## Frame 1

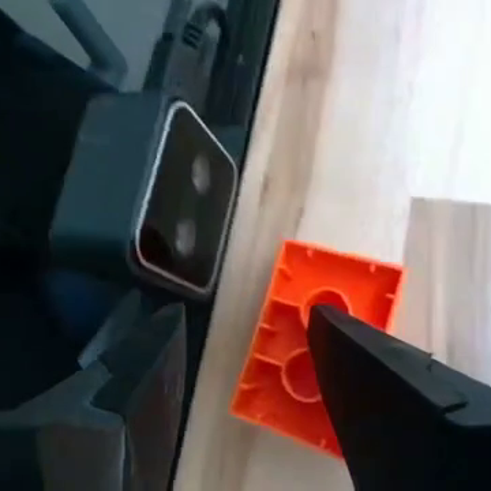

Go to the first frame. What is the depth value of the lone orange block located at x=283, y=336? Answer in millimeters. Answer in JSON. {"answer_mm": 112}
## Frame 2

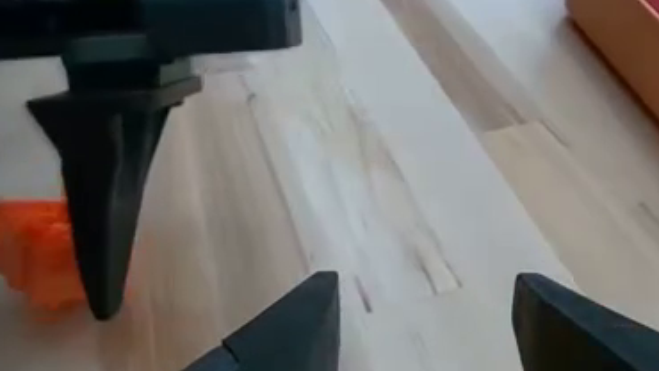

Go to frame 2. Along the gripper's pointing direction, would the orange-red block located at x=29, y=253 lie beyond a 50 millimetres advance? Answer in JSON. {"answer": true}
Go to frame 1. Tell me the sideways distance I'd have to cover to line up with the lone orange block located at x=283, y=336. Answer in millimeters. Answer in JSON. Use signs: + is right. {"right_mm": 8}
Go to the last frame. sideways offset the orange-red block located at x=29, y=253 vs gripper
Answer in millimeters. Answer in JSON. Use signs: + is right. {"right_mm": -122}
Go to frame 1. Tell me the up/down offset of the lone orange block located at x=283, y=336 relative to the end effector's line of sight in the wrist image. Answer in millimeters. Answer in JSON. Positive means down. {"down_mm": 4}
